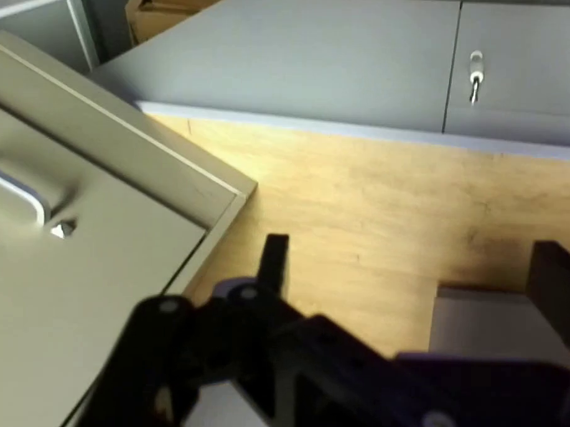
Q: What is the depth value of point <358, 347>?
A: around 89 mm
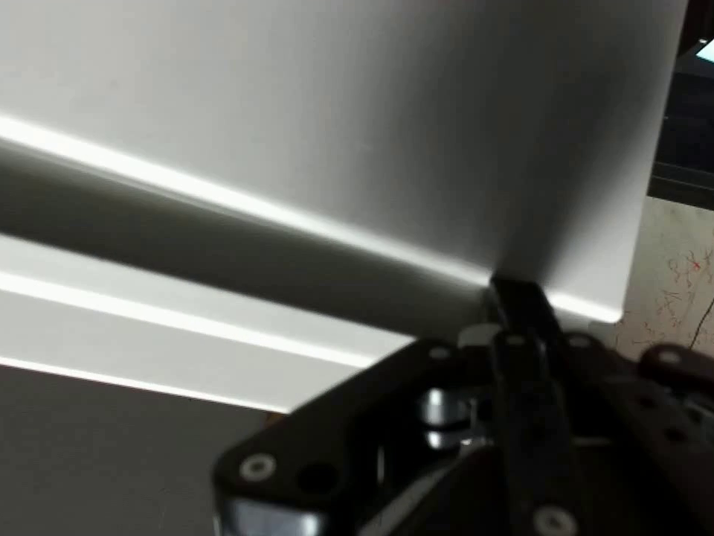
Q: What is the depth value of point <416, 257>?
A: around 159 mm
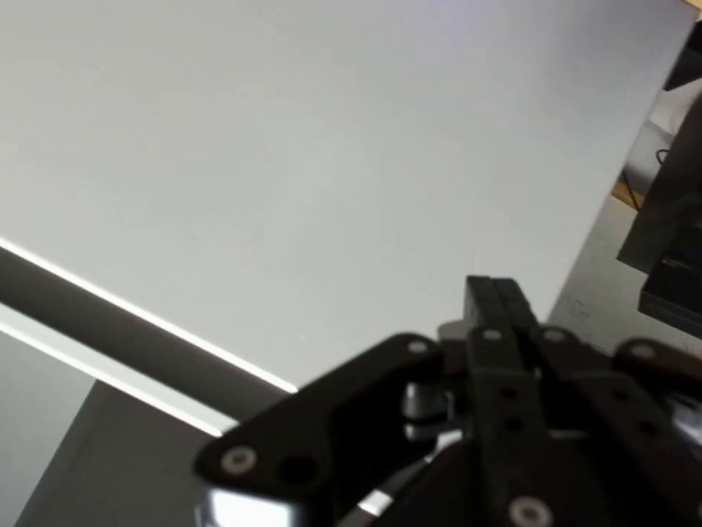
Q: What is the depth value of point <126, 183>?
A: around 262 mm
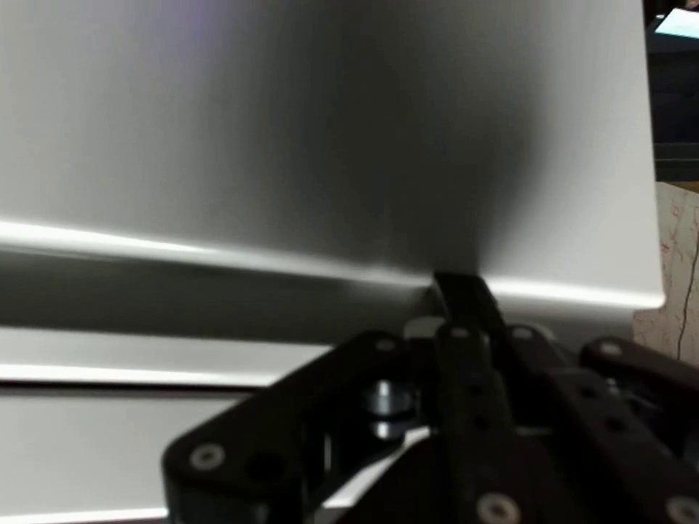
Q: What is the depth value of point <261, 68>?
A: around 152 mm
